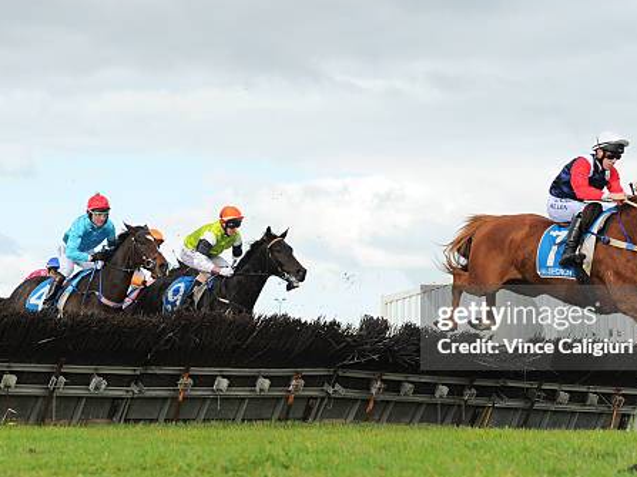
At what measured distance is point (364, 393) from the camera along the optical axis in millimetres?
13050

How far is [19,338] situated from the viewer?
37.8ft

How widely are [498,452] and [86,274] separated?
7.10 meters

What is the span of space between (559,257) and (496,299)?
1.53 meters

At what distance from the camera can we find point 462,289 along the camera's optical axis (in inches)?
599

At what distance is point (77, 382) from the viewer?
1194 cm

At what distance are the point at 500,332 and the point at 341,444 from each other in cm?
604

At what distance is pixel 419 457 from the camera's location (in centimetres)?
847

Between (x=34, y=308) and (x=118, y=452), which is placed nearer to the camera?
(x=118, y=452)

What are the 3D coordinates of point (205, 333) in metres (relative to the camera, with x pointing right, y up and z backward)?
(-1.07, -0.91, -12.23)

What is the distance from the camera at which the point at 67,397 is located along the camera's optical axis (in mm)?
11913

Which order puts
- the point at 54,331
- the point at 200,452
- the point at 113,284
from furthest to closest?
the point at 113,284
the point at 54,331
the point at 200,452

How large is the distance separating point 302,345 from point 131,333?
1695 mm

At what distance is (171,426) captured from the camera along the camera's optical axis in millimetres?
11779

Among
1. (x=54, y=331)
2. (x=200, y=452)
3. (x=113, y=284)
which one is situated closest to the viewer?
(x=200, y=452)

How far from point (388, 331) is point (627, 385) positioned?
10.7 feet

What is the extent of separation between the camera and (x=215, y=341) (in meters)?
12.3

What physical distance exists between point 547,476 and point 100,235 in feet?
27.7

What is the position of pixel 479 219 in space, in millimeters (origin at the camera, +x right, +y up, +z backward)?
(1935, 222, -15404)

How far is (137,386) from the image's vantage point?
12.1 meters

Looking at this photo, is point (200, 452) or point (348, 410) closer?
point (200, 452)

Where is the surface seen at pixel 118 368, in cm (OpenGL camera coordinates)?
(-186, -121, -1205)
